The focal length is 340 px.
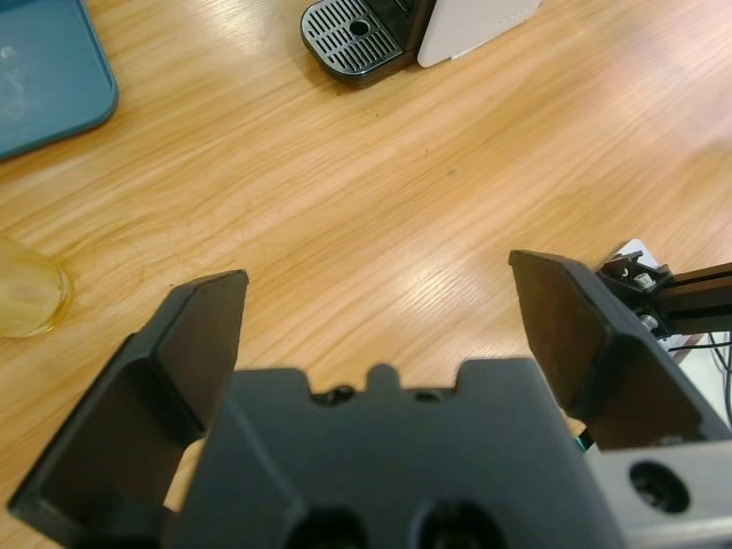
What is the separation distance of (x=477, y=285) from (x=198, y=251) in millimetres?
253

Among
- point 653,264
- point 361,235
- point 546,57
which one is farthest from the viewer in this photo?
point 546,57

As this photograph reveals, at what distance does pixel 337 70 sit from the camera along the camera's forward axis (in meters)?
0.308

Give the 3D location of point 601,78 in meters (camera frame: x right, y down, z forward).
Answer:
(0.272, -0.261, 0.400)

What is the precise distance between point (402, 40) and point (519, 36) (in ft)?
0.553

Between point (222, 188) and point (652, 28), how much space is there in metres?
0.586

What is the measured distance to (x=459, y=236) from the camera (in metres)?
0.333

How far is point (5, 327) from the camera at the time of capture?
22.0 centimetres

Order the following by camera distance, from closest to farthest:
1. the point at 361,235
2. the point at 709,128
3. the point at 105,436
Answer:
the point at 105,436, the point at 361,235, the point at 709,128

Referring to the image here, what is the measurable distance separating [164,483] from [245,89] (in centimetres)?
34.2

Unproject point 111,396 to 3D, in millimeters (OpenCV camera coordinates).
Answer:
(-51, 19, 66)

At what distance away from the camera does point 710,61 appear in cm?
44.7

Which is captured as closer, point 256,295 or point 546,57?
point 256,295

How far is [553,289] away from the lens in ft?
0.310

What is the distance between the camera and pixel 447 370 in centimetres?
31.1

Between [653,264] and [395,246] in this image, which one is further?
[653,264]

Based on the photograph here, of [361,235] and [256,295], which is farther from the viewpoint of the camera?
[361,235]

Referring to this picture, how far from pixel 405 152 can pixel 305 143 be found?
0.317ft

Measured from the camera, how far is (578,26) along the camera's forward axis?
408 mm

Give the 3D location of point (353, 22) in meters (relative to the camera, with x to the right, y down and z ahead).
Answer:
(-0.019, -0.260, 0.320)

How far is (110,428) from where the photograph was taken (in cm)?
6.4

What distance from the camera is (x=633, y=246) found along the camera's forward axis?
357 millimetres

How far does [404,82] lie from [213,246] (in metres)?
0.251
